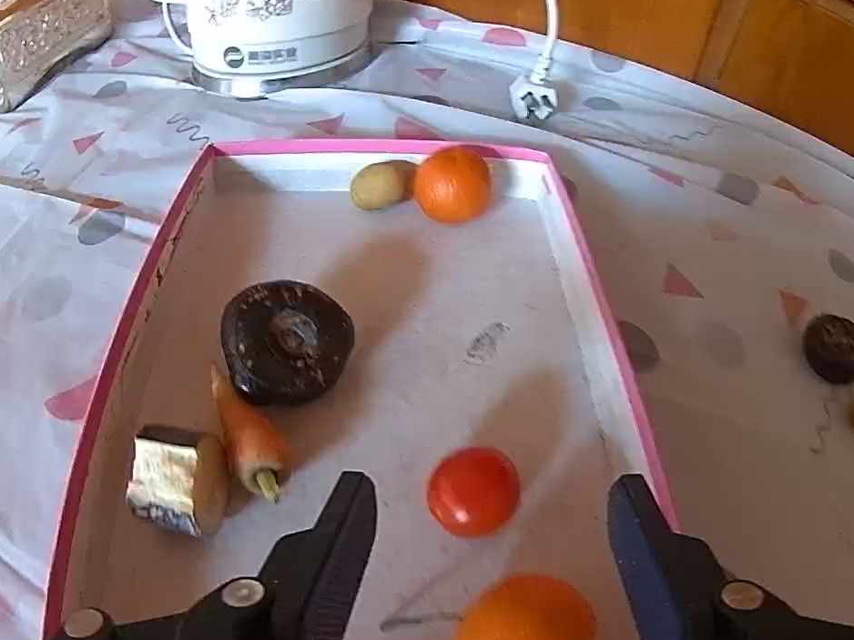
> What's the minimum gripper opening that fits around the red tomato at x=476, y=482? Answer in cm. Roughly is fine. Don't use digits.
three centimetres
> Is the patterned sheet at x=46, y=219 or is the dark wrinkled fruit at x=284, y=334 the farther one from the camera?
the patterned sheet
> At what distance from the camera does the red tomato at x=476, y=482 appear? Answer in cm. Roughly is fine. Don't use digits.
seventeen centimetres
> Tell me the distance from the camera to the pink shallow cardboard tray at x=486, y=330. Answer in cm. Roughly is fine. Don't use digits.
twenty-four centimetres
